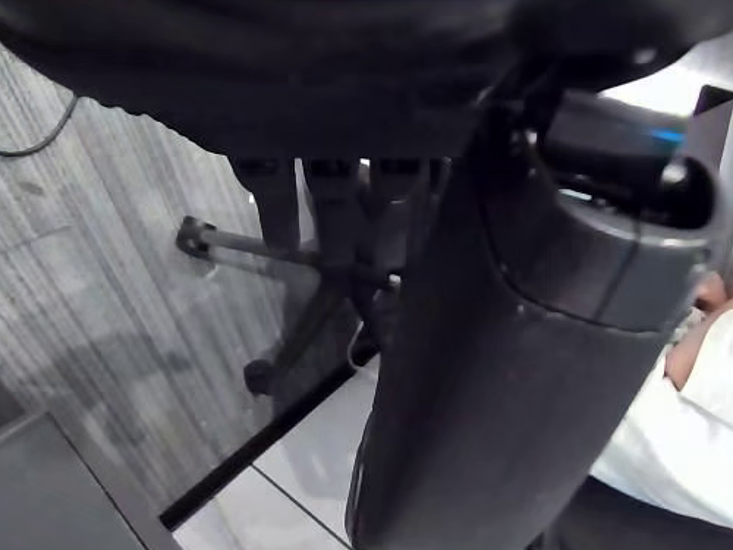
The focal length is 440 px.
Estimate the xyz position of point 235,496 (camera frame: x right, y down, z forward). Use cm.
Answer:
(-25.8, 43.8, 90.2)

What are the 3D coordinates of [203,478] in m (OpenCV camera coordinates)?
(-0.349, 0.439, 0.989)

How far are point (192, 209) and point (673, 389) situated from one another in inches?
32.27

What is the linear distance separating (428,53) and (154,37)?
28 mm

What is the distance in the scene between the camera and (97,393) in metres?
0.82

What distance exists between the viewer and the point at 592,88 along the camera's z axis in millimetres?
49

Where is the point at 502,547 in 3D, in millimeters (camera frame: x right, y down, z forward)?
(22, 44, 70)

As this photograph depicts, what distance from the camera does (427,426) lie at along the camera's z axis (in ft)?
0.21

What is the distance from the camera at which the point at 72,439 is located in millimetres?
440

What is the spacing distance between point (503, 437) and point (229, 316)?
0.97 meters

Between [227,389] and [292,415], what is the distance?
170mm

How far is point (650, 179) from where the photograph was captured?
51mm

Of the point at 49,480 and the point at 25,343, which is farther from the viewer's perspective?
the point at 25,343

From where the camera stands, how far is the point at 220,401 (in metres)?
1.00

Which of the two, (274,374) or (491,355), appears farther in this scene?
(274,374)

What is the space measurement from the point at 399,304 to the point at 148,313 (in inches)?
34.89

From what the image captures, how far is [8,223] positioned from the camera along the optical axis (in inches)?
27.54

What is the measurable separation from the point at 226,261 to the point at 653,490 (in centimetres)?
81.7

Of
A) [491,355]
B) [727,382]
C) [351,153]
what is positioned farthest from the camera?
[727,382]

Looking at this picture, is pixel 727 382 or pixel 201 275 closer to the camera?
pixel 727 382

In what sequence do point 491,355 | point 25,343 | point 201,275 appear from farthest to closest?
point 201,275, point 25,343, point 491,355

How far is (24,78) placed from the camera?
680 millimetres

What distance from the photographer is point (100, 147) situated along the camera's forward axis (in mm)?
757
